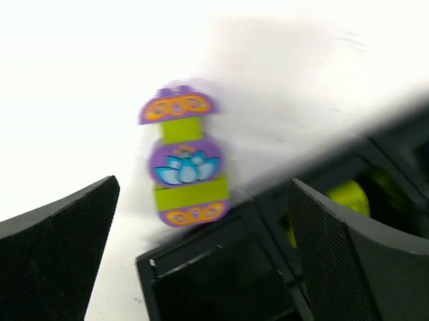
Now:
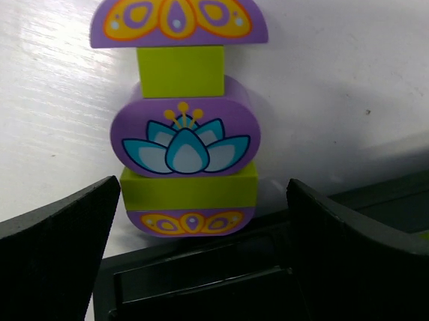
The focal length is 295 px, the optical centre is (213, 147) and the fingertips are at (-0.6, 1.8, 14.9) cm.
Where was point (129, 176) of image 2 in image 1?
[159, 189]
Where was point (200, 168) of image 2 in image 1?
[196, 179]
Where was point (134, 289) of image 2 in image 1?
[164, 266]
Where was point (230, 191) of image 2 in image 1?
[213, 190]
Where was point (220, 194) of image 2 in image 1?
[208, 193]
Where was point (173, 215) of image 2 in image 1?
[184, 210]
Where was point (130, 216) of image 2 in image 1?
[159, 215]
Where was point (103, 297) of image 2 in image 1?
[146, 275]
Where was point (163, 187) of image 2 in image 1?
[177, 193]
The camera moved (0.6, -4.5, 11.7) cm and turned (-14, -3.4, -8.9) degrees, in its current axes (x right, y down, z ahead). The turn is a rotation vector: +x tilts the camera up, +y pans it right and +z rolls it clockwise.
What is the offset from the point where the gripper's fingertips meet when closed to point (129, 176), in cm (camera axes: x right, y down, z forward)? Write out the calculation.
In image 1: (159, 189)
Lens distortion: small
With the camera's turn undone = (159, 189) rotated by (14, 3.4, 8.9) degrees = (177, 109)
Disparity in y = 109 - 176 = -67 px
Pixels from centre = 109 - 147 = -38 px
Depth = (focal length * move down - pixels from centre * move ahead) / disparity = (295 * (-4.5) - (-38) * 11.7) / (-67) = (-1327.5 - (-444.6)) / (-67) = -882.9 / (-67) = 13.2 cm
Right of the camera = (x - centre x) * depth / focal length = (129 - 213) * 13.2 / 295 = -3.8 cm
Down from the camera = (y - centre y) * depth / focal length = (176 - 147) * 13.2 / 295 = 1.3 cm
From the fingertips = (right, down, depth) - fingertips = (-3.8, 1.3, 13.2) - (-0.6, 1.8, 14.9) = (-3.2, -0.5, -1.7) cm
Is that point where the fingertips would close? maybe
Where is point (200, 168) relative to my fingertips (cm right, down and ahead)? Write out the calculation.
In image 1: (196, 179)
Lens distortion: small
With the camera's turn undone = (196, 179) rotated by (14, 3.4, 8.9) degrees = (214, 105)
Disparity in y = 105 - 168 = -63 px
Pixels from centre = 105 - 147 = -42 px
Depth = (focal length * move down - pixels from centre * move ahead) / disparity = (295 * (-4.5) - (-42) * 11.7) / (-63) = (-1327.5 - (-491.4)) / (-63) = -836.1 / (-63) = 13.3 cm
Right of the camera = (x - centre x) * depth / focal length = (200 - 213) * 13.3 / 295 = -0.6 cm
Down from the camera = (y - centre y) * depth / focal length = (168 - 147) * 13.3 / 295 = 0.9 cm
From the fingertips = (right, down, depth) - fingertips = (-0.6, 0.9, 13.3) - (-0.6, 1.8, 14.9) = (0.0, -0.9, -1.6) cm
Is that point where the fingertips would close? maybe
